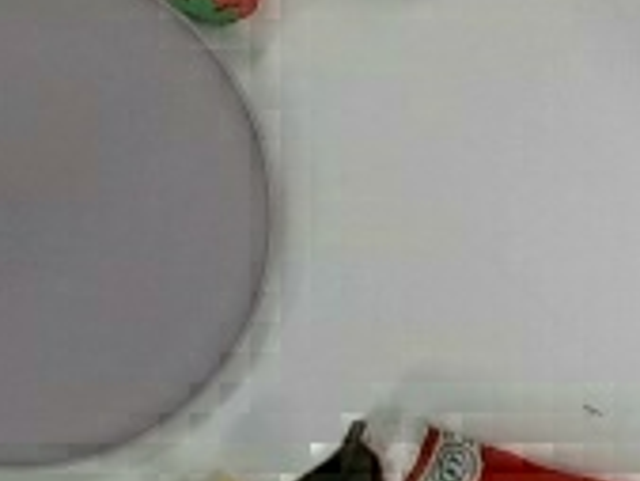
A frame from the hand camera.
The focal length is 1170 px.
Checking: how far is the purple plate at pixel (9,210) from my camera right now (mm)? Somewhere near 585 mm.
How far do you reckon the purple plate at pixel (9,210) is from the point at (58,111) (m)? ~0.06 m
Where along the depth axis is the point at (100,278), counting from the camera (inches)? 23 in, roughly.
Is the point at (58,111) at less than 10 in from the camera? no
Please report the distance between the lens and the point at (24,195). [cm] Somewhere near 59 cm.
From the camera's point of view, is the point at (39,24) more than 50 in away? no
